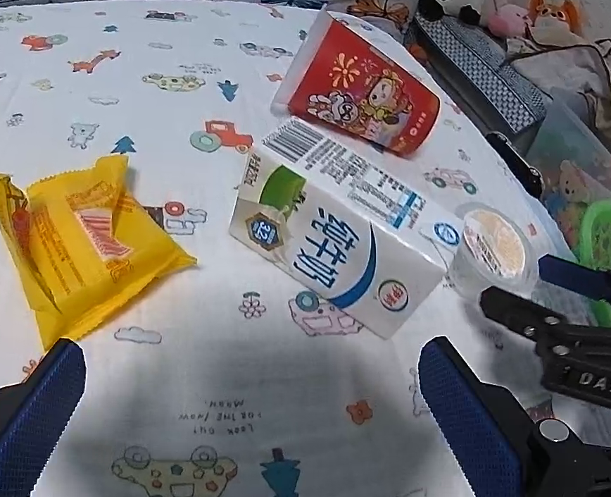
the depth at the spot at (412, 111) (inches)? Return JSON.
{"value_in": 11.9}
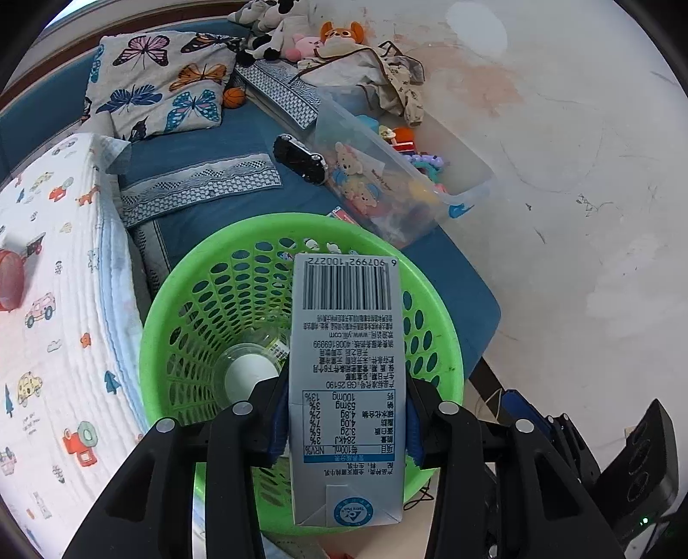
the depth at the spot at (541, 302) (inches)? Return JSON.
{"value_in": 24.9}
